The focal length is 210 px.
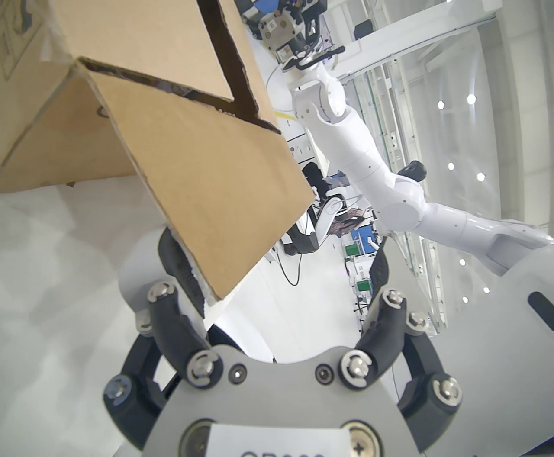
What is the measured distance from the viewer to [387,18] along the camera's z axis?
232.36 inches

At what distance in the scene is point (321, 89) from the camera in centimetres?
38.5

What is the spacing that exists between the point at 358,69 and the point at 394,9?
2.14 meters

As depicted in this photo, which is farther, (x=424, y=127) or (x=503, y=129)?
(x=424, y=127)

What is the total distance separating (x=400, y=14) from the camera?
5.73m

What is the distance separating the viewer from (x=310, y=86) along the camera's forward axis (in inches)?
15.19

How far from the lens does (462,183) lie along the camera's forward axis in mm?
7709

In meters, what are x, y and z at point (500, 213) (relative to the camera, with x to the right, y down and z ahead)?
(7.290, -0.511, 6.454)

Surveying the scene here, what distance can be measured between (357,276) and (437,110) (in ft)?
22.56

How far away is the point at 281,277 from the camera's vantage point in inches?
85.72

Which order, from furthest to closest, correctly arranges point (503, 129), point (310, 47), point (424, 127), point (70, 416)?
point (424, 127), point (503, 129), point (310, 47), point (70, 416)

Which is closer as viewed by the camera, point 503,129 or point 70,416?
point 70,416

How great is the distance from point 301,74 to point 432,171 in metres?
9.85

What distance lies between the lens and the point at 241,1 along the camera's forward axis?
1.091 feet

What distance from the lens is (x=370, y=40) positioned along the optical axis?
5.81 metres

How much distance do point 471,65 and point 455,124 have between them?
1.96 meters

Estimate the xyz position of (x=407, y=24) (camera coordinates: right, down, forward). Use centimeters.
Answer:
(355.6, -585.9, 537.3)

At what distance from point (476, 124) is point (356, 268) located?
20.836 ft

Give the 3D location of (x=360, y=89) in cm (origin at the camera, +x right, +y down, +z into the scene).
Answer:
(293.7, -529.7, 764.7)

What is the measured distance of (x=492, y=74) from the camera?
17.228 feet

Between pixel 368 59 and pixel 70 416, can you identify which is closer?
pixel 70 416

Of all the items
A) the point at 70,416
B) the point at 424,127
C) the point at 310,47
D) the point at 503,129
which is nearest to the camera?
the point at 70,416
